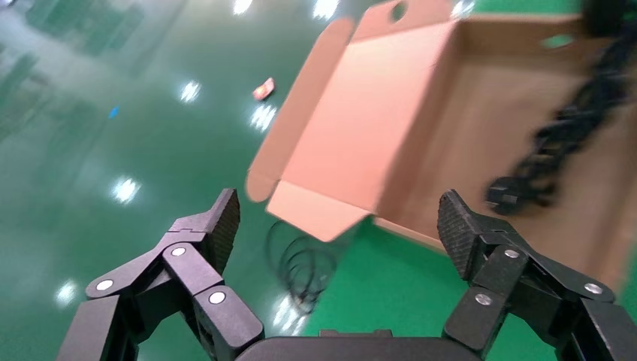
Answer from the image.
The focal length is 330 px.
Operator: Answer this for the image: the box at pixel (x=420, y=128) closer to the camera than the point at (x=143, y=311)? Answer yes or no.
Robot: no
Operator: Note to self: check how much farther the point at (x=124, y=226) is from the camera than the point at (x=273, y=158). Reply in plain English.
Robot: The distance from the camera to the point at (x=124, y=226) exceeds that to the point at (x=273, y=158) by 0.121 m.
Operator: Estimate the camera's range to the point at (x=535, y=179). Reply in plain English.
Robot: The z-distance from the camera to the point at (x=535, y=179) is 0.286 m.
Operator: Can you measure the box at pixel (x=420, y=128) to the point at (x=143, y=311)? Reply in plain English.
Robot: The segment joining the box at pixel (x=420, y=128) and the point at (x=143, y=311) has a length of 0.311 m.
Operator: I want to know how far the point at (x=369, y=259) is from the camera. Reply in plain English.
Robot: From the viewpoint of this photo, the point at (x=369, y=259) is 0.344 m away.
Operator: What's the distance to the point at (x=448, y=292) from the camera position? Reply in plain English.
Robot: The point at (x=448, y=292) appears at a camera distance of 0.304 m.
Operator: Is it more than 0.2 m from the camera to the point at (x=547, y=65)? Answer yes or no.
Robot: yes
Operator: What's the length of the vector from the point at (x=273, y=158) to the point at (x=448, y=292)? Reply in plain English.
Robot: The point at (x=448, y=292) lies at a distance from the point at (x=273, y=158) of about 0.257 m.
